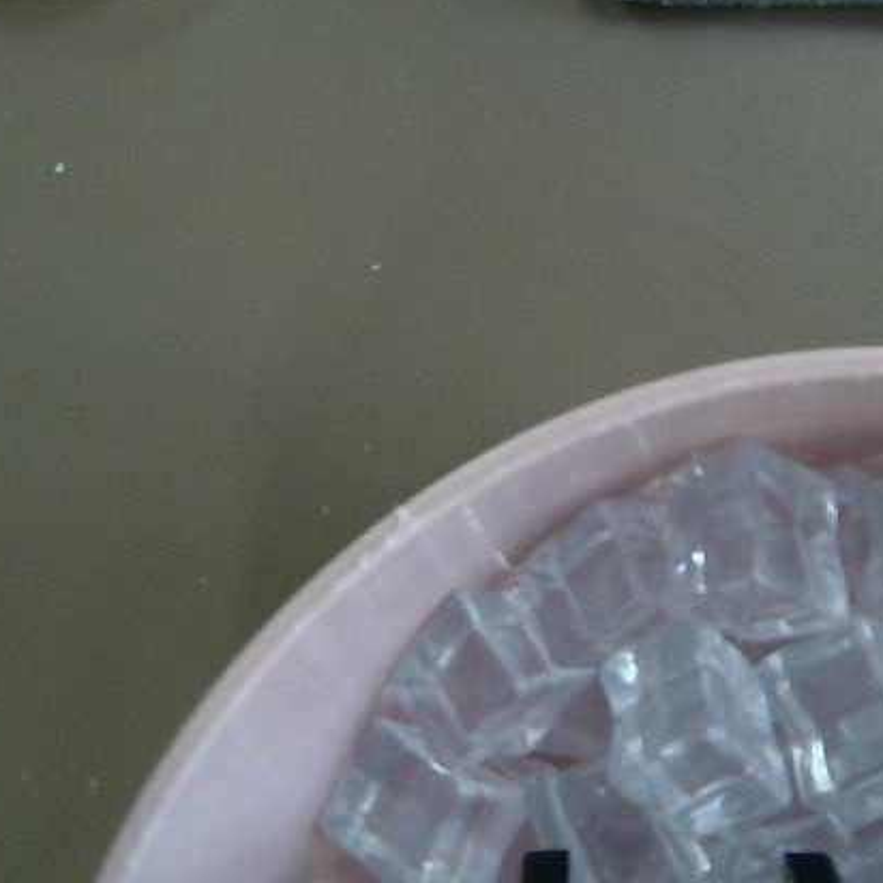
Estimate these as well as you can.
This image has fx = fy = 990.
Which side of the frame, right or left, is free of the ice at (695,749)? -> left
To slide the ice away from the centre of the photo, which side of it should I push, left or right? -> left
